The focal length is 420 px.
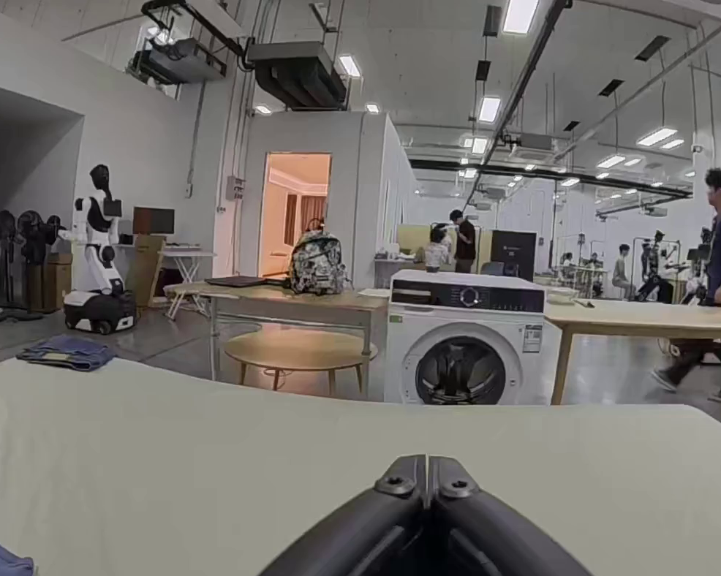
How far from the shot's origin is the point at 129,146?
507.6 cm

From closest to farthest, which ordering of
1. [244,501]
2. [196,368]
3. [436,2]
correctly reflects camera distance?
[244,501]
[196,368]
[436,2]

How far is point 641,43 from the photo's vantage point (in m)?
5.602

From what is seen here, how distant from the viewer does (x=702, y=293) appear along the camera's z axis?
3.293m

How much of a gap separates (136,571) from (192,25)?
674.5 cm

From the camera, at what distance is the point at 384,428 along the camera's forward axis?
0.893 metres

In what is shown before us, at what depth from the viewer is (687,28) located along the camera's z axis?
457.8 centimetres

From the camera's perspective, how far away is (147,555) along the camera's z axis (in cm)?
43.1

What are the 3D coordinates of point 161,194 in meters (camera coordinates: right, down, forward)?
(-3.061, -1.373, 5.829)

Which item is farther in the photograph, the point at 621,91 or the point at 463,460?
the point at 621,91

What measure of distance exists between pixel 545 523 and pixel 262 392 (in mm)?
778

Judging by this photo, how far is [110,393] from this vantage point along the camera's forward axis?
91.3cm

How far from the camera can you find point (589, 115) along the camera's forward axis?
7.533 meters

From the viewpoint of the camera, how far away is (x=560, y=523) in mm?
518

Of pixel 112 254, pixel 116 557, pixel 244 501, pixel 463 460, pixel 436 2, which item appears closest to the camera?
pixel 116 557

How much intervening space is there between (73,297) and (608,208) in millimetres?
8619

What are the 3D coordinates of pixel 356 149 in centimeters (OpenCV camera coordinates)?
(-10.3, -222.3, 647.2)

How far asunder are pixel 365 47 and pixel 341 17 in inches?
44.54

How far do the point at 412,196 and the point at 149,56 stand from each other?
566.4 cm

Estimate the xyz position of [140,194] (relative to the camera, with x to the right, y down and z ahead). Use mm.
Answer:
(-3197, -1305, 5428)

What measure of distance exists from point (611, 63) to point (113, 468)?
9.581 meters

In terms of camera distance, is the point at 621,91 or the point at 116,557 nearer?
the point at 116,557

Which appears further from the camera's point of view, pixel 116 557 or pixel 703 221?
pixel 703 221
